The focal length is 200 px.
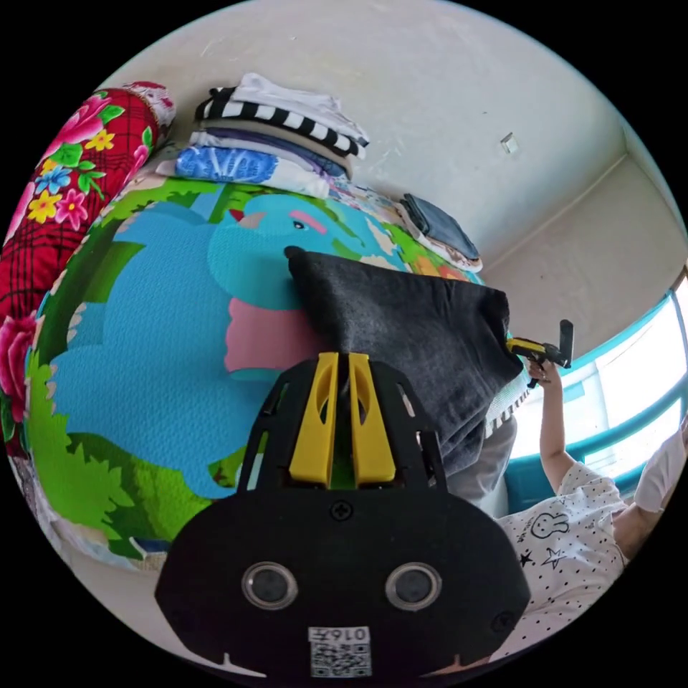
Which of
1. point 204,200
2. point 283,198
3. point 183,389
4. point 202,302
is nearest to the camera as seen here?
point 183,389

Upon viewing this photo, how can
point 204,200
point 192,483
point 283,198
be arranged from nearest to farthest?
1. point 192,483
2. point 204,200
3. point 283,198

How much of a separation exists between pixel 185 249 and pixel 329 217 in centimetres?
42.8

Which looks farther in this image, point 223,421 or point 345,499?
point 223,421

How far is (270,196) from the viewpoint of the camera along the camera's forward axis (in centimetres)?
45.5

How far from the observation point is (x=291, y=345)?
294 mm

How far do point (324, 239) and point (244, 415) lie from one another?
448mm

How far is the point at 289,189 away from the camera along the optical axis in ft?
1.601

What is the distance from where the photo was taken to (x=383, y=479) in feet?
0.198

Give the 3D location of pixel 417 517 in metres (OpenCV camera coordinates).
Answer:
(0.020, 0.047, 0.043)

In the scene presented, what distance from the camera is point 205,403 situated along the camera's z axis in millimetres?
202

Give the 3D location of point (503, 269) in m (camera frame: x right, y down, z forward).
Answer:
(1.679, -0.871, 1.686)

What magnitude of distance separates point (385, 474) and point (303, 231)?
52.7 cm

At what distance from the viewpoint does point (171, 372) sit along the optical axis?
191 millimetres

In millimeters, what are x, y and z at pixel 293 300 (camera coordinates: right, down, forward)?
(-92, -85, 331)

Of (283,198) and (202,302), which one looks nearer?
(202,302)

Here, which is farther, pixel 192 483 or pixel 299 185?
pixel 299 185

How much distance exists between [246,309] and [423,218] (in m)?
0.908

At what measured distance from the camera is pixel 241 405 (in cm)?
22.5

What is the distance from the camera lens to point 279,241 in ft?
1.267

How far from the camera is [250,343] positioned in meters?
0.263

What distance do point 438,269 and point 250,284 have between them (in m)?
0.776

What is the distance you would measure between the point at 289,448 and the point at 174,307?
289 mm
